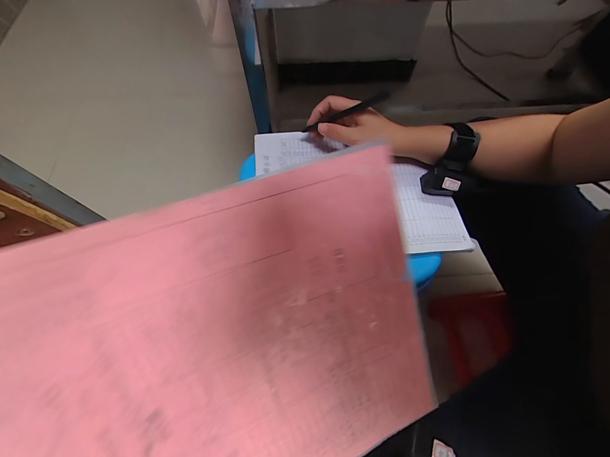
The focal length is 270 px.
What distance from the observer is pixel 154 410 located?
0.518 ft

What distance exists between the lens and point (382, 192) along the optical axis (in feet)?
0.564

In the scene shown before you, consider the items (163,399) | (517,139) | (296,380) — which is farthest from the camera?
(517,139)

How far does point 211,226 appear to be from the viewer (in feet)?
0.502

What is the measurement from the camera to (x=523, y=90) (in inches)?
47.61

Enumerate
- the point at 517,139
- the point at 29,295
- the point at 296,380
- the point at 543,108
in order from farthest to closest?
the point at 543,108
the point at 517,139
the point at 296,380
the point at 29,295

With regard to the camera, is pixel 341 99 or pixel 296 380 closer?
pixel 296 380

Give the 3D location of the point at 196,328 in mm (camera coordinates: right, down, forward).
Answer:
(-64, 59, 161)

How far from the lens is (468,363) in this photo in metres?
0.557

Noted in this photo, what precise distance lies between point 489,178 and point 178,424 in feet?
1.436

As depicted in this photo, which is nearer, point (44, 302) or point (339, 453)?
point (44, 302)

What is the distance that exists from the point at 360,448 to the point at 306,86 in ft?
4.213

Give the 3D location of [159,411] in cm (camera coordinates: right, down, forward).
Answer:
(-8.5, 10.7, 15.9)

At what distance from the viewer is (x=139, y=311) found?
151mm

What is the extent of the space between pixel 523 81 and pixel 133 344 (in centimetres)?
163.7

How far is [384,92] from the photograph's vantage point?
130.8 cm

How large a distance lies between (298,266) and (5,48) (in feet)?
6.885

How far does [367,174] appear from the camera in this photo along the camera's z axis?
16.6 centimetres

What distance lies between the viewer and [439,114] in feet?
3.451

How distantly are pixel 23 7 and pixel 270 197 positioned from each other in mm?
2239

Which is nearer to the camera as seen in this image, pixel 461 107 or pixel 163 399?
pixel 163 399

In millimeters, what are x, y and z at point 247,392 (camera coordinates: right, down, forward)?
(-37, 104, 172)

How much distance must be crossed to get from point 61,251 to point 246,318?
4.02 inches
